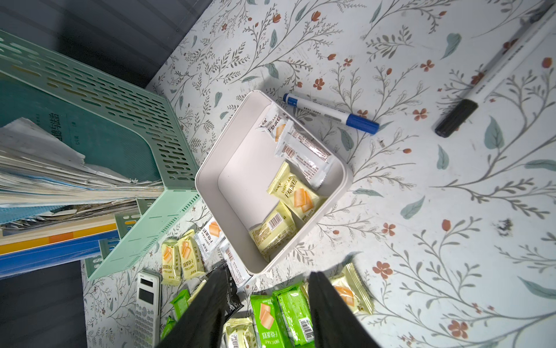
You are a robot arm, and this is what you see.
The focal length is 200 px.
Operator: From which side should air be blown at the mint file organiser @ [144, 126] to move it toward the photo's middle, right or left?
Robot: left
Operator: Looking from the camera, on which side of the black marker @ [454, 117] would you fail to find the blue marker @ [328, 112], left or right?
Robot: right
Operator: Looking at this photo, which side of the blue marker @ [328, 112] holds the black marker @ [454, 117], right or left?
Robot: right
